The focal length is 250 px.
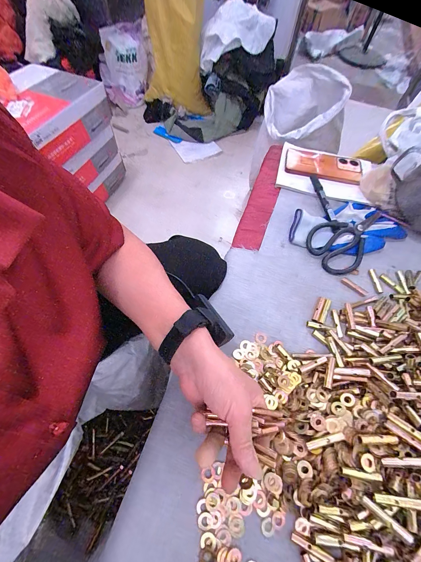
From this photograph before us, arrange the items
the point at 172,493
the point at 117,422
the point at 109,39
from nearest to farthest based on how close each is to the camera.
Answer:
the point at 172,493 → the point at 117,422 → the point at 109,39

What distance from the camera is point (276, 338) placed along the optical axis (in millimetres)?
365

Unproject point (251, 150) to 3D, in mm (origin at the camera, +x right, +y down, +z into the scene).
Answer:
(188, -594, 1128)

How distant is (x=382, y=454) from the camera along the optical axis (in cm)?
27.4

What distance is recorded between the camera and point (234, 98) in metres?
1.04

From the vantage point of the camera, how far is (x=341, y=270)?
1.392 feet

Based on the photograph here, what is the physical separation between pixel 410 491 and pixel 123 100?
149.7cm

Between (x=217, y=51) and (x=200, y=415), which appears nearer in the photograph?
(x=200, y=415)

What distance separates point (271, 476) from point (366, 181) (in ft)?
1.70

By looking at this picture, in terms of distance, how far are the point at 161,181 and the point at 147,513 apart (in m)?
1.10

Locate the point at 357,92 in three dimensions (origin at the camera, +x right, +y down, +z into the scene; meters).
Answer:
(0.888, -1.138, 1.492)

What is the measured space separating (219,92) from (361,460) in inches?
48.61

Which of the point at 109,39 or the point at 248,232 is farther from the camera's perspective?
the point at 109,39

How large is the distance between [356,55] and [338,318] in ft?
4.48

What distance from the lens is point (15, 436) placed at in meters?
0.21

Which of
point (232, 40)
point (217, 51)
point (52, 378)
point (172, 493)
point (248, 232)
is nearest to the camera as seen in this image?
point (52, 378)

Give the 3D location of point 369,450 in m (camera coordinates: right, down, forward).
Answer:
(0.178, 0.190, 0.276)

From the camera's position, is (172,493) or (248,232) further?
(248,232)

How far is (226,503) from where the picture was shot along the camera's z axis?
0.910 feet

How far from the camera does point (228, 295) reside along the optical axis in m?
0.39

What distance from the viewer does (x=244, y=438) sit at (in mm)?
240

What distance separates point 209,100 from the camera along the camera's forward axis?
1088mm

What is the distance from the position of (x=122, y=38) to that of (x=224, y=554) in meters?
1.44
